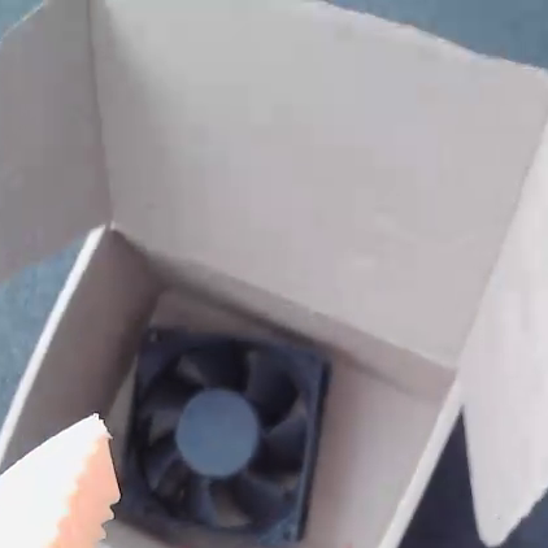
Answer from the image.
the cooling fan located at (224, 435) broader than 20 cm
no
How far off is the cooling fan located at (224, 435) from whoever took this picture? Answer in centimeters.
32.5 cm
